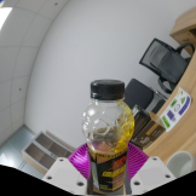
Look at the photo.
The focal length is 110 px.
nearer to lens (the black cap at pixel (106, 89) / point (137, 92)): The black cap at pixel (106, 89)
distance camera to point (30, 59): 1.70 m
point (96, 133)–point (30, 59) distance: 2.26 m
more distant of point (63, 173) / point (46, 89): Point (46, 89)
point (33, 75) camera distance: 1.94 m
